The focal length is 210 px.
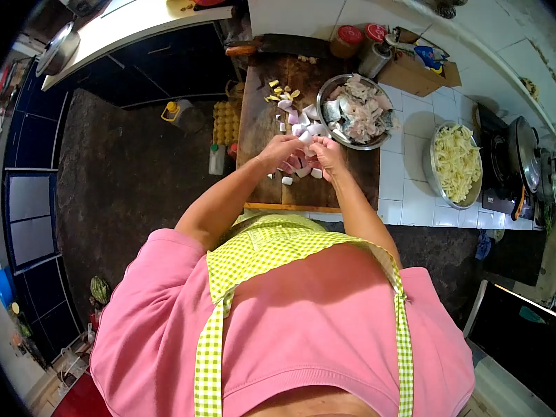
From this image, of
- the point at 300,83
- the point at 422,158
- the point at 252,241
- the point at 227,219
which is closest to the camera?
the point at 252,241

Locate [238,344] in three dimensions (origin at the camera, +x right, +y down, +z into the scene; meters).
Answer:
(-0.032, 0.102, 0.137)

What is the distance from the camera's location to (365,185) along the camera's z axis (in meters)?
0.557

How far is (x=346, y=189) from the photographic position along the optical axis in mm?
417

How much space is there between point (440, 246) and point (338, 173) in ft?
5.100

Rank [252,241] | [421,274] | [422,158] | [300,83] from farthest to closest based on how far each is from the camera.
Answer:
[422,158] → [300,83] → [421,274] → [252,241]

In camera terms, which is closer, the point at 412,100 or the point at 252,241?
the point at 252,241

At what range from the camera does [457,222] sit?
0.626 metres

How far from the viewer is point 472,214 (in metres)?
0.629

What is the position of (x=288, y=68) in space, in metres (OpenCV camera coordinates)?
(0.024, -0.414, 0.533)

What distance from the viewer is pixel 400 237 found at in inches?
53.36

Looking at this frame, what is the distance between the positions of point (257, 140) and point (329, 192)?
0.782ft

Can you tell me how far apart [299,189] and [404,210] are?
0.359 metres

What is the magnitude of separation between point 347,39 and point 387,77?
176 millimetres

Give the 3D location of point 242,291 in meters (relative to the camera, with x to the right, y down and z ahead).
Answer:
(-0.033, 0.076, 0.184)

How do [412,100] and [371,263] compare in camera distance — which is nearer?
[371,263]

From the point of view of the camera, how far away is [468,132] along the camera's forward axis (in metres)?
0.480

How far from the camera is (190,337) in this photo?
135mm

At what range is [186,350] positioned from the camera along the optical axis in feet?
0.410

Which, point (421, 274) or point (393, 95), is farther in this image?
point (393, 95)

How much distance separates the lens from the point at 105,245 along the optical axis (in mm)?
1430

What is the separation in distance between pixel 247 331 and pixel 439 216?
2.539ft

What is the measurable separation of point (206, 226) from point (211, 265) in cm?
13.2
